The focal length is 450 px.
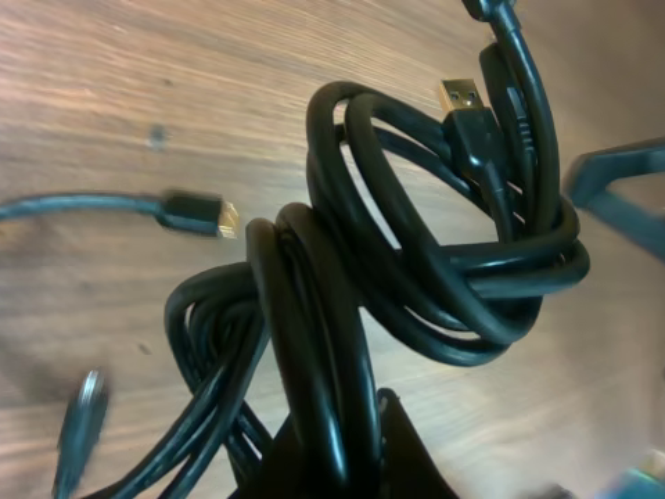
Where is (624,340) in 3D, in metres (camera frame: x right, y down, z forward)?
(0.423, 0.132, 0.628)

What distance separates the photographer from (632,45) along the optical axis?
54.1 centimetres

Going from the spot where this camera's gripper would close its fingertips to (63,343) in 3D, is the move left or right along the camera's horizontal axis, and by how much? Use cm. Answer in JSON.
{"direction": "left", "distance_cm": 12.4}

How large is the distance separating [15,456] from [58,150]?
5.27 inches

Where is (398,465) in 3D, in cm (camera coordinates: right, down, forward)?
(0.9, 3.0, 6.2)

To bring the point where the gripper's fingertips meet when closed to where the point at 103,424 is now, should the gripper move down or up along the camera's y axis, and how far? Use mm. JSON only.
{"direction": "down", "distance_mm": 50}

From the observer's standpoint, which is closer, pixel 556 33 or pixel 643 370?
pixel 556 33

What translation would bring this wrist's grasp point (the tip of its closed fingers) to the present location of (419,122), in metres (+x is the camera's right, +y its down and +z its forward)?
(0.021, -0.069, 0.030)

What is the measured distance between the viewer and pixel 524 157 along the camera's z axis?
0.125 m

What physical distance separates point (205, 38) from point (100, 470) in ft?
0.718

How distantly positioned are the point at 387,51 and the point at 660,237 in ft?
0.690

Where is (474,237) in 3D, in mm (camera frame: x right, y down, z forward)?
(122, -10, 382)

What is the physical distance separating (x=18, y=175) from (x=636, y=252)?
2.342 ft

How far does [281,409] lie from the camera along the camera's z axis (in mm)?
280

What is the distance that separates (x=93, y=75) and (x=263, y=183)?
0.313 ft

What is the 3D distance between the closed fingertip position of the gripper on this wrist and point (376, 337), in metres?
0.231

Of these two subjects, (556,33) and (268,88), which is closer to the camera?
(268,88)

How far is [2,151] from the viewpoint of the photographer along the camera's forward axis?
0.185 m

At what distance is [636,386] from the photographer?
2.239 feet

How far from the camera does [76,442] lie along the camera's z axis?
0.211 metres

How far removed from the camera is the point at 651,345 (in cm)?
70.8

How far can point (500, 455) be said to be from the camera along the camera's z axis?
0.449 metres

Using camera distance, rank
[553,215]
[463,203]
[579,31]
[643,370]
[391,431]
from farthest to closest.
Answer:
[643,370] → [579,31] → [463,203] → [553,215] → [391,431]

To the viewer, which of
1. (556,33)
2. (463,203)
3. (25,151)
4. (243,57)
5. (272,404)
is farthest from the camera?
(556,33)

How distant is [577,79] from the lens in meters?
0.463

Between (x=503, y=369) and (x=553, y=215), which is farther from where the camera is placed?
(x=503, y=369)

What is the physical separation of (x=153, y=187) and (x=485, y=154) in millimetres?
161
